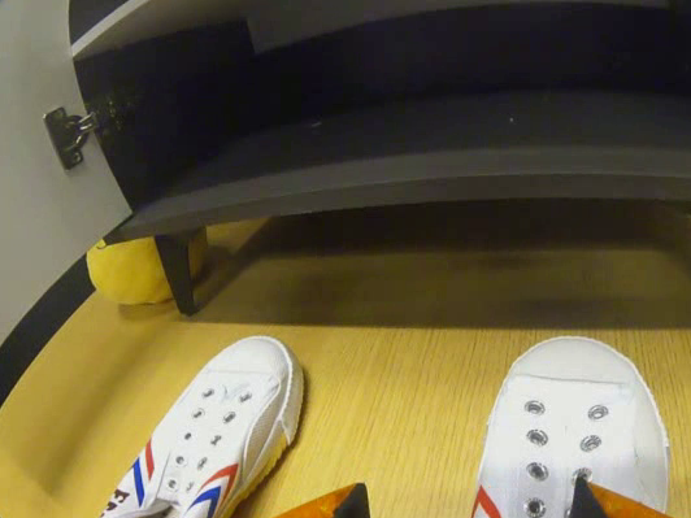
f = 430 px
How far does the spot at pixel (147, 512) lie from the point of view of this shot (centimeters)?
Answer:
15.6 cm.
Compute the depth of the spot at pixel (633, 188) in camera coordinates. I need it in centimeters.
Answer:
15.1 cm.
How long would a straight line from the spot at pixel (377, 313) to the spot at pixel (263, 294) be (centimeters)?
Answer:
11.9 cm.
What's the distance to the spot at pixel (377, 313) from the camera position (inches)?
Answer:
11.6 in.
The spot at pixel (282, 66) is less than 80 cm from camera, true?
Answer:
Yes.
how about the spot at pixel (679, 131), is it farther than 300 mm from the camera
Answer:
No.
